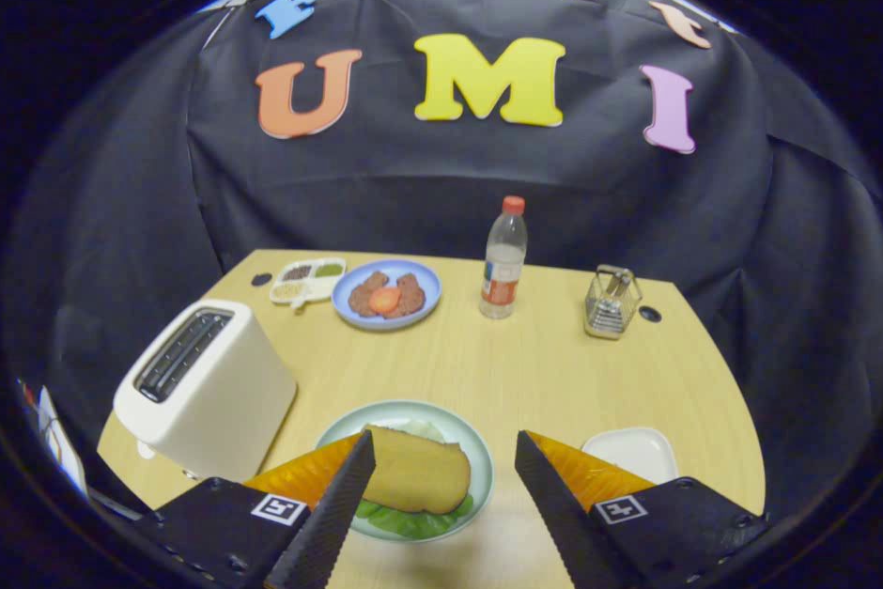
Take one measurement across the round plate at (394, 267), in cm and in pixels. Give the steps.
Actual size ≈ 21.3 cm
Edge pixels: (332, 294), (440, 294)
Apparent size = 440 − 332 = 108 px
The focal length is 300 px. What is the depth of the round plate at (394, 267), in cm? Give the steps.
Distance from the camera = focal length × actual size / apparent size = 300 × 21.3 / 108 = 59.2 cm
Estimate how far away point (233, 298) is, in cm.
55.6
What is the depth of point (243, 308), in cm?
28.7
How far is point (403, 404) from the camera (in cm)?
35.9
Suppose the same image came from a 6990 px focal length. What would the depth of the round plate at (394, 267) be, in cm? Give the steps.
Distance from the camera = focal length × actual size / apparent size = 6990 × 21.3 / 108 = 1378.6 cm
